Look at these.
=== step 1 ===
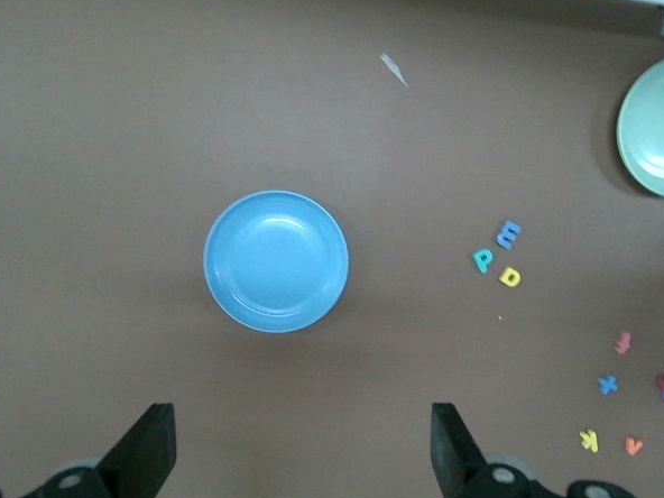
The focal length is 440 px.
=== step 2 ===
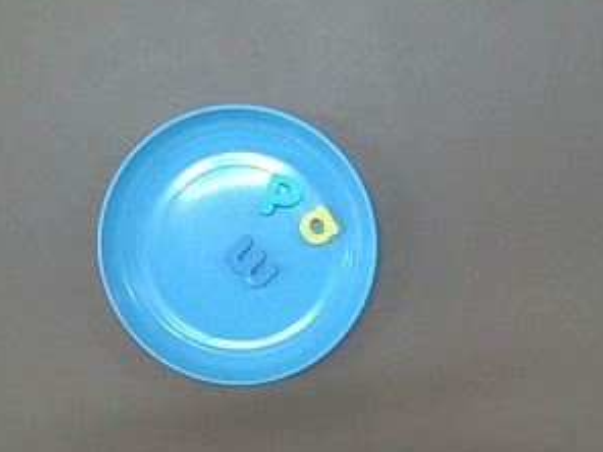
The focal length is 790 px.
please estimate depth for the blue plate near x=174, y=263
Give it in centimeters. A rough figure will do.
It's about 58 cm away.

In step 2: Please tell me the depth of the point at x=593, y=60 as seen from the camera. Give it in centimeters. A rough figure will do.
Somewhere near 59 cm.

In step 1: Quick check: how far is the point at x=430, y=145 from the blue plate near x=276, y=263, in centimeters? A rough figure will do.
It comes to 27 cm.

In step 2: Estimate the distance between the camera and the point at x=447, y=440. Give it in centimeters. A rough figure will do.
About 59 cm from the camera.

